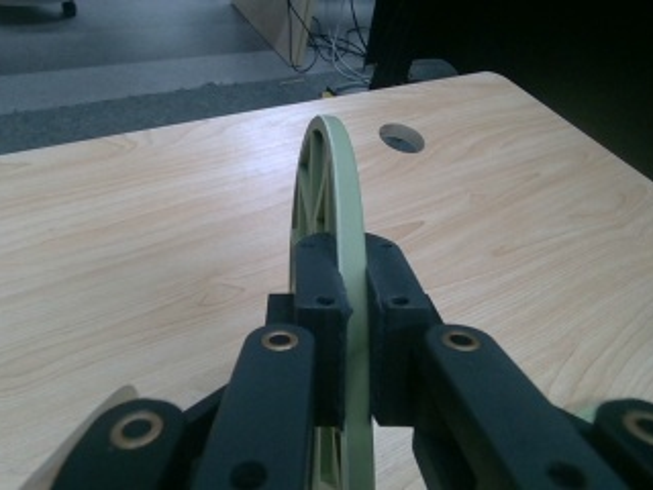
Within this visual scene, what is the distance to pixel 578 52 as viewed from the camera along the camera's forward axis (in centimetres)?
99.7

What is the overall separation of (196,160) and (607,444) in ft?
1.172

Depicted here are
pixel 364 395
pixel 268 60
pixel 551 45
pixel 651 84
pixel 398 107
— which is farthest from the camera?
pixel 268 60

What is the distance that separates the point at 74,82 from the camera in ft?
4.320

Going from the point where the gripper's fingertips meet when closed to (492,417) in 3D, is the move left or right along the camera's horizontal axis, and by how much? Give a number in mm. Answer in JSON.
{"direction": "right", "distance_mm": 19}

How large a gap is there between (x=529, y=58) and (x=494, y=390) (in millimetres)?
1257

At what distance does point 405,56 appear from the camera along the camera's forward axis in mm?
1470

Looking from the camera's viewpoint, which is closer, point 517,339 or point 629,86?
point 517,339

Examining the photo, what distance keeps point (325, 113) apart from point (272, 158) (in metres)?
0.100

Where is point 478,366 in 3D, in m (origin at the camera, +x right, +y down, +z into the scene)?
(0.022, 0.018, 0.068)

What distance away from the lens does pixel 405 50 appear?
1448 millimetres

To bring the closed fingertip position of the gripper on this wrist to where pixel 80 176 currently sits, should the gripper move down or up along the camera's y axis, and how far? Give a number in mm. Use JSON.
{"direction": "up", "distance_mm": 60}

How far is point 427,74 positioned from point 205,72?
0.768m

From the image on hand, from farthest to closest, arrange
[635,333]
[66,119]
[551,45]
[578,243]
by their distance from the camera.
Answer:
[66,119] → [551,45] → [578,243] → [635,333]

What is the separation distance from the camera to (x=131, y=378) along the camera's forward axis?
242mm

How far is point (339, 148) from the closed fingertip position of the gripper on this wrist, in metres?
0.032

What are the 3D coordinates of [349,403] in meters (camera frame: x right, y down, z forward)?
(0.004, 0.029, 0.083)

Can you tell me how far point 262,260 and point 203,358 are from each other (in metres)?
0.086

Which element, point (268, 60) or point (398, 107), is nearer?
point (398, 107)

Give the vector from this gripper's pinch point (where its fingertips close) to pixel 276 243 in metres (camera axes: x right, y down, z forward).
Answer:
(-0.040, -0.008, 0.217)

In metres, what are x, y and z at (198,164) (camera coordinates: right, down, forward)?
(-0.108, -0.068, 0.368)

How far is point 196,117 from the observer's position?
1.342 meters

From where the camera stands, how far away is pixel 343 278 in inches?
3.60

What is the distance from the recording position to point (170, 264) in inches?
11.67

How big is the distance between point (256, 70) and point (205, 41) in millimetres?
254

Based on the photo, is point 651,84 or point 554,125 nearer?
point 554,125

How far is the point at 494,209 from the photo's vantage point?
0.420 metres
